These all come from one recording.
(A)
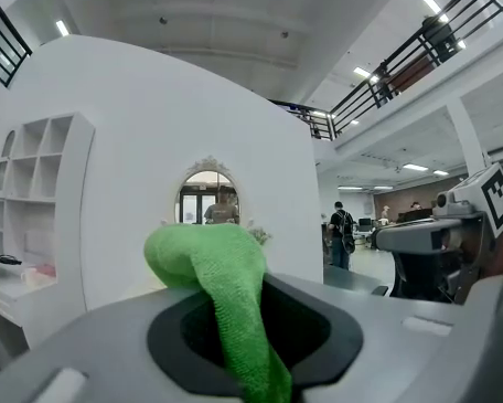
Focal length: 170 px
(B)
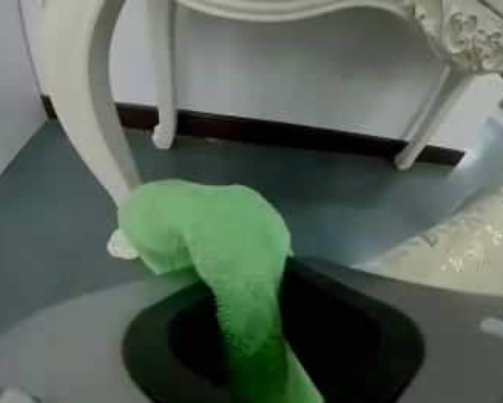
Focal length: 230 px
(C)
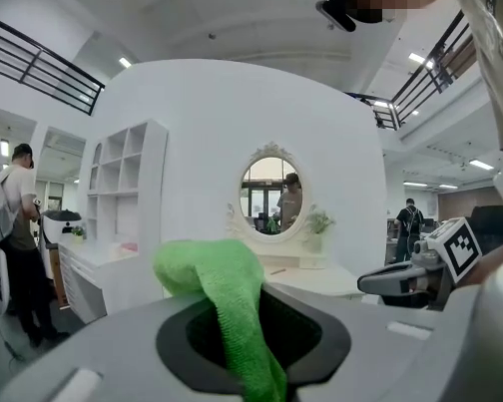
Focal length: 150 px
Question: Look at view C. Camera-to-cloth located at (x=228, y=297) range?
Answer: 6.6cm

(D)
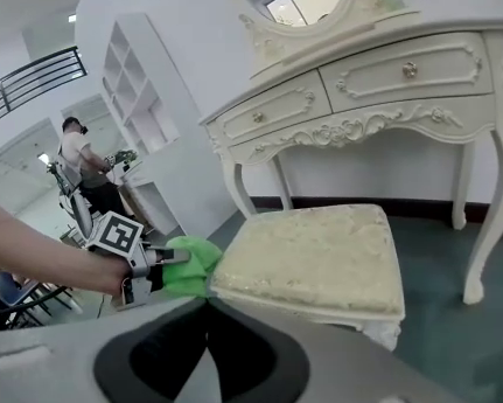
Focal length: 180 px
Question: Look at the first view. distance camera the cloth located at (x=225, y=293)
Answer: 7.4cm

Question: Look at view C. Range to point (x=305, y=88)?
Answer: 118.4cm

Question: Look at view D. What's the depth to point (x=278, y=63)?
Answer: 65.7cm

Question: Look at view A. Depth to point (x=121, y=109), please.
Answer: 109.7cm

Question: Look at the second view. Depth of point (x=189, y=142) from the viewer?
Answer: 78.2cm

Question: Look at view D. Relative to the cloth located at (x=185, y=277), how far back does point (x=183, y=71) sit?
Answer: 78.1cm

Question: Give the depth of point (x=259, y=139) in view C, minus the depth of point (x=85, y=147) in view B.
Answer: 91.8cm

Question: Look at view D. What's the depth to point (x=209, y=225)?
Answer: 138.5cm

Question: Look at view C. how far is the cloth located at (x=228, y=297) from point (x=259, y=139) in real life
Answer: 124.2cm

